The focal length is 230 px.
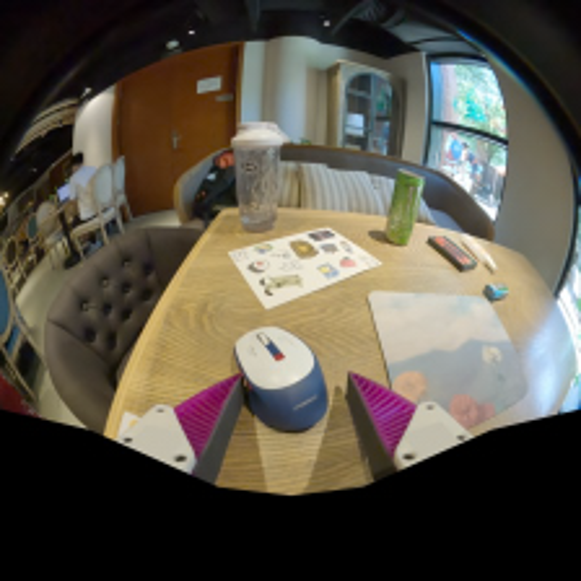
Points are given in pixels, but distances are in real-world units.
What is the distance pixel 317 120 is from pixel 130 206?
290.4 centimetres

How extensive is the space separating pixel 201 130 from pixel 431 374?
10.580 feet

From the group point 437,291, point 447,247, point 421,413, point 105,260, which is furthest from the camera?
point 105,260

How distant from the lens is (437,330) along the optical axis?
25.1 cm

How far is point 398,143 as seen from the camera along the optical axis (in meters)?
2.07

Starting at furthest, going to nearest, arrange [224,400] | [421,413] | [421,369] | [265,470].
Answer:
[421,369] → [265,470] → [224,400] → [421,413]

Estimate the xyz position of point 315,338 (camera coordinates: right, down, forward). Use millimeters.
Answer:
(27, 54, 247)

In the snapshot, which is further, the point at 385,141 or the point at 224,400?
the point at 385,141

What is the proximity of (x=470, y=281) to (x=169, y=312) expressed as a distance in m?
0.52

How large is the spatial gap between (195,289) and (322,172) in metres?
1.15

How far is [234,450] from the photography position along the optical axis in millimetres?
150

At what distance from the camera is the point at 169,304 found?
28.1cm

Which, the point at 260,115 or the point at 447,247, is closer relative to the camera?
the point at 447,247

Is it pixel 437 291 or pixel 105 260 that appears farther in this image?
pixel 105 260

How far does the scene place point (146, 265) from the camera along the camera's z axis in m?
0.59

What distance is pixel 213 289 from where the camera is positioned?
30.6cm

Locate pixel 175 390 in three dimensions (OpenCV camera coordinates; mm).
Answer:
(-115, 100, 188)

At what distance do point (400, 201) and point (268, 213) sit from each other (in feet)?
0.84

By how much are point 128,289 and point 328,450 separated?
2.153ft

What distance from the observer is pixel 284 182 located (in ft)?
3.95

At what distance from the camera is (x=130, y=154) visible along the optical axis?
2.16 m

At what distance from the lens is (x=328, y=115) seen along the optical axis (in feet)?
6.93

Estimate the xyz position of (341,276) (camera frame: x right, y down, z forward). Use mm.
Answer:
(75, -21, 333)
